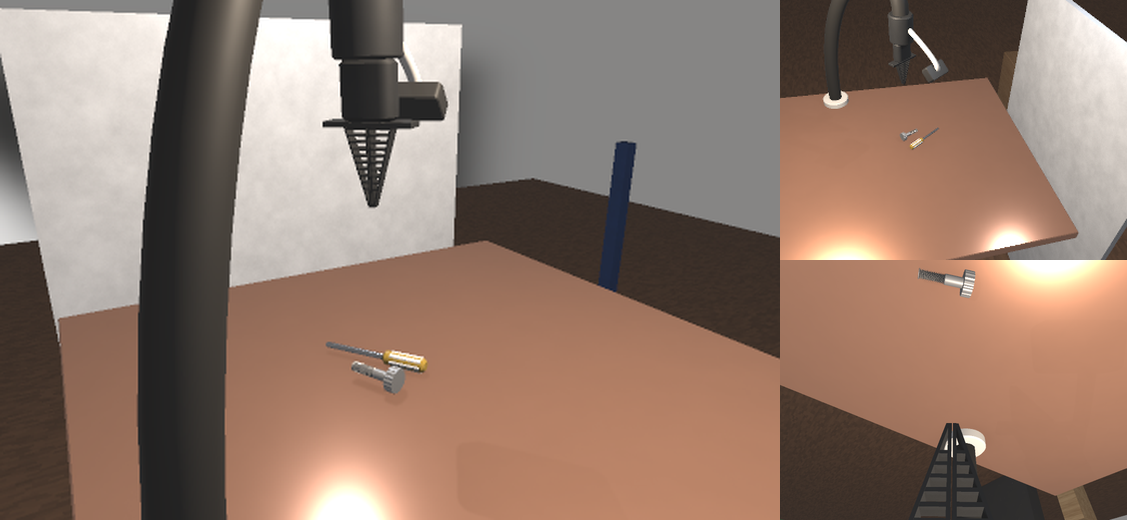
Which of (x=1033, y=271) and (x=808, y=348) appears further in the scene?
(x=808, y=348)

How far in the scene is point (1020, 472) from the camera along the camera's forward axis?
2.046 feet

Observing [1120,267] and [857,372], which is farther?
[857,372]

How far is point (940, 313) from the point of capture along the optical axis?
31.3 centimetres

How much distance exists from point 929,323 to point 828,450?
7.709ft

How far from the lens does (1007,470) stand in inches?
24.34

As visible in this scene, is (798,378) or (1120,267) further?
(798,378)

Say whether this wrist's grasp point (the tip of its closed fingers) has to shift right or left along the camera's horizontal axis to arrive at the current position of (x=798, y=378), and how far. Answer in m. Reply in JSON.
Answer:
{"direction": "left", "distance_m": 0.251}

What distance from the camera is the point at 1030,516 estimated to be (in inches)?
86.81

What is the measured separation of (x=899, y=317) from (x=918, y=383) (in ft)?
0.396

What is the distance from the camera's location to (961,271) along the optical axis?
10.90 inches

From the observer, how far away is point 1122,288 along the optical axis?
11.59 inches

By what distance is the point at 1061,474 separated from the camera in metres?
0.639

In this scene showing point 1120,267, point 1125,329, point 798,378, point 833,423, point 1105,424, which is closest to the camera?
point 1120,267

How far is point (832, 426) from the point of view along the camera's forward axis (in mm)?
2008

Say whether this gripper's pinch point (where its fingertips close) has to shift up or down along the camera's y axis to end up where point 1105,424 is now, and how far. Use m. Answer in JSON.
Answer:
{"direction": "down", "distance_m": 0.048}

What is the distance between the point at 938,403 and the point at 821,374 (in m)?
0.196

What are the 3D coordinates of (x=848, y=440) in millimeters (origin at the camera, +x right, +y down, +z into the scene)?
(-946, 457, 2156)

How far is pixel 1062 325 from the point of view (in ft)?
1.077

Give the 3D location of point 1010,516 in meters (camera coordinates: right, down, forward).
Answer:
(0.564, 1.259, 2.378)

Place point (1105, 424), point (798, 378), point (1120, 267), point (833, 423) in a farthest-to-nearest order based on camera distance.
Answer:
1. point (833, 423)
2. point (1105, 424)
3. point (798, 378)
4. point (1120, 267)

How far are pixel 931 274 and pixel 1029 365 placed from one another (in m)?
0.204

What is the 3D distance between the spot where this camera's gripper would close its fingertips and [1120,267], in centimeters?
29.0

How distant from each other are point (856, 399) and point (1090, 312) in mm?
386

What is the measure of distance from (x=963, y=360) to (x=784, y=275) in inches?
9.63

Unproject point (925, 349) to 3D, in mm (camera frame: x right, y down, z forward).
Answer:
(-40, -59, 352)

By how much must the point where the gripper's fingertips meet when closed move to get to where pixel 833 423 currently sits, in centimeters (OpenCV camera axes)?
(-98.9, 25.4, 184.0)
